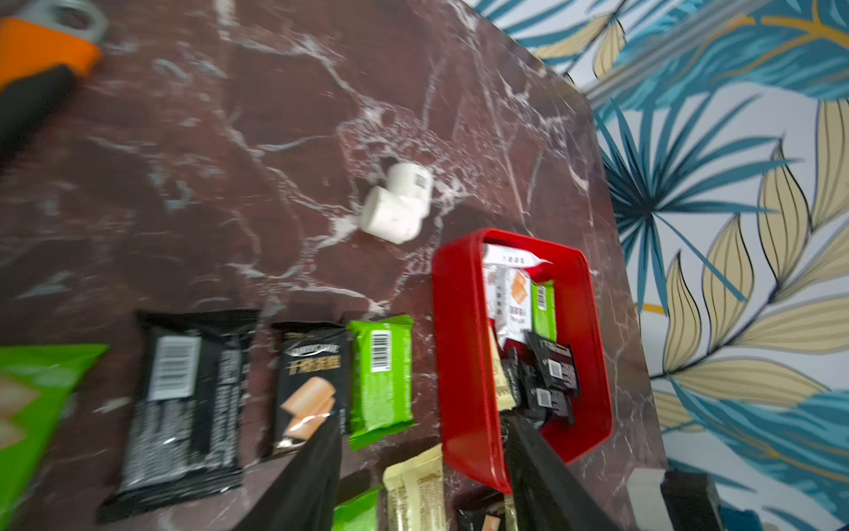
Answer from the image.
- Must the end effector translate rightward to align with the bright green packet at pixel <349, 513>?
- nope
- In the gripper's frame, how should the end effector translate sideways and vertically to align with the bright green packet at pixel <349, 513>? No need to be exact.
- left 0.05 meters / down 0.12 meters
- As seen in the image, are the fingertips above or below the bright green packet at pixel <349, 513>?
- above
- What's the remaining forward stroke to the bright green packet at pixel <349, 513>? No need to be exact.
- 0.03 meters
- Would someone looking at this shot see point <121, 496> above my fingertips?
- nope
